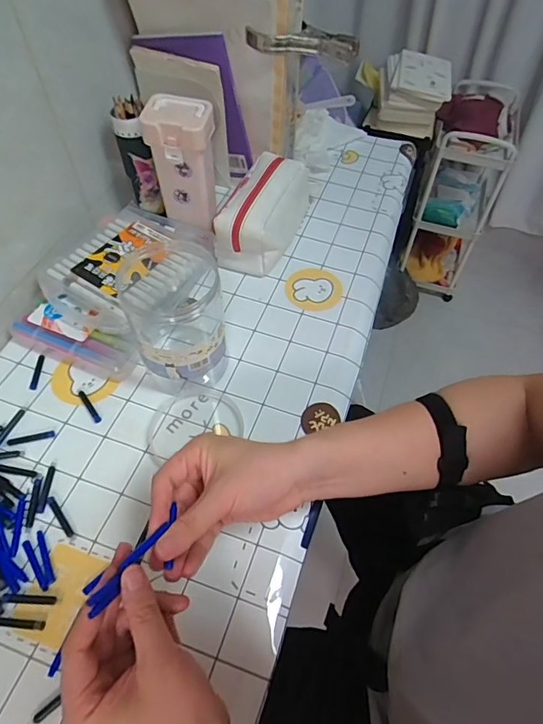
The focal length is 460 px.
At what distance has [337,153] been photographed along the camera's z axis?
853 millimetres

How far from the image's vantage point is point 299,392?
1.816ft

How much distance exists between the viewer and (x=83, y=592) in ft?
1.394

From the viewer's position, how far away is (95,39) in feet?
1.859

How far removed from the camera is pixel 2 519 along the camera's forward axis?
45.6 centimetres

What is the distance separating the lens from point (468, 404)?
42.6 centimetres

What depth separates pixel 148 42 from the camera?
0.628 m

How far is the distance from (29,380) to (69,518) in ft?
0.592

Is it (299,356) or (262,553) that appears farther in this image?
(299,356)

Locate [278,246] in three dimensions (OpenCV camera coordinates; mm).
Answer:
(10, -161, 635)

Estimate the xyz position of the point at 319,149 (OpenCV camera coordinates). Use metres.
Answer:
(0.090, -0.399, 0.848)

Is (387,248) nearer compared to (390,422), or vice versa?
(390,422)

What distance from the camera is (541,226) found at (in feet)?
5.816

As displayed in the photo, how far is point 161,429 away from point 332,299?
291mm

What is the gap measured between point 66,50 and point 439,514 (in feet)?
2.156

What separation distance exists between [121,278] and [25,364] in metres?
0.155

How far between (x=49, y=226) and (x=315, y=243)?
369 mm

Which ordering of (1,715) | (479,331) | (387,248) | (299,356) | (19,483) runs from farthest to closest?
(479,331) > (387,248) > (299,356) > (19,483) > (1,715)

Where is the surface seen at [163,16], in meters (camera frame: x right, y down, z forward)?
(-0.142, -0.457, 0.602)

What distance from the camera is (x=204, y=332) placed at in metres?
0.592

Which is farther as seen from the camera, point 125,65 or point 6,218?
point 125,65

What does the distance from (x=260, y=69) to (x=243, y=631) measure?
676mm

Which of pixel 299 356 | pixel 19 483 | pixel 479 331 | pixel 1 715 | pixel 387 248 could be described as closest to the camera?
pixel 1 715
